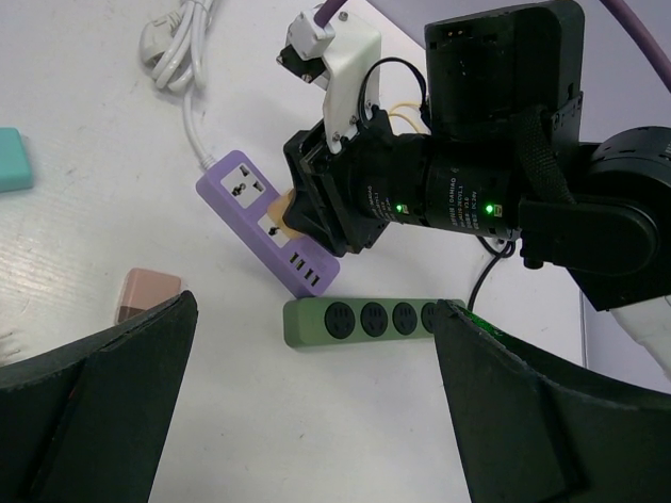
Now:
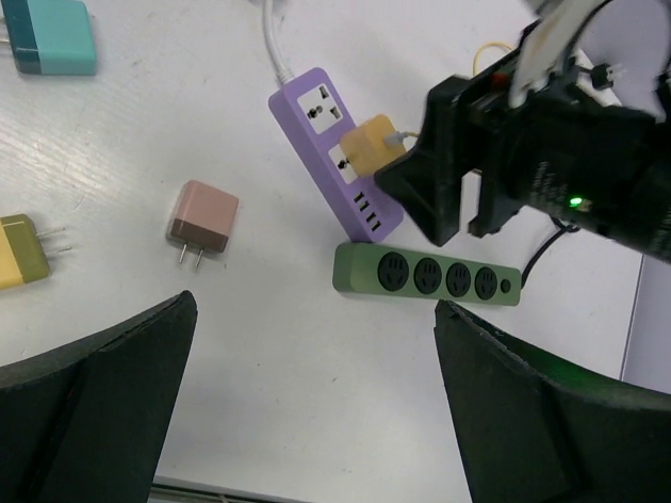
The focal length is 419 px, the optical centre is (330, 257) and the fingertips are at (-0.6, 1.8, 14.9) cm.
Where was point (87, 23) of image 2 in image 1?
[20, 144]
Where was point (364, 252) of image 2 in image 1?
[309, 306]
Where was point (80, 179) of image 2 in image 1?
[24, 284]
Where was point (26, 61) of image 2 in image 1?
out of view
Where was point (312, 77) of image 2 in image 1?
[232, 159]
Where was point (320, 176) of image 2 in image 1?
[254, 245]
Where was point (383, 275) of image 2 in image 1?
[331, 325]
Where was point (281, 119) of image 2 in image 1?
[210, 200]
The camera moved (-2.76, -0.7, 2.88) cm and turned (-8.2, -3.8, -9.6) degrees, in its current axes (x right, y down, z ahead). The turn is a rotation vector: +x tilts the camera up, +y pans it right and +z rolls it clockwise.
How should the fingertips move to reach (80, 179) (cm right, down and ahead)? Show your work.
Match in image 1: (24, 284)
Lens distortion: small, but the shift is too small to rely on once the turn is undone
Estimated depth ≈ 28.6 cm
Right of the camera ≈ -17.3 cm
Down from the camera ≈ -5.4 cm
Offset = (right, down, depth) - fingertips = (-17.3, -5.4, 28.6) - (-0.6, 1.8, 14.9) = (-16.7, -7.2, 13.7) cm
If I closed now, would that point be between the fingertips? no
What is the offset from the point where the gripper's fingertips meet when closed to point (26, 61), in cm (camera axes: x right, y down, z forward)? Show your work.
Match in image 1: out of view, so can't triangulate
Estimated depth ≈ 25.3 cm
Right of the camera ≈ -18.7 cm
Down from the camera ≈ -12.0 cm
Offset = (right, down, depth) - fingertips = (-18.7, -12.0, 25.3) - (-0.6, 1.8, 14.9) = (-18.1, -13.8, 10.4) cm
If I closed now, would that point be between the fingertips? no
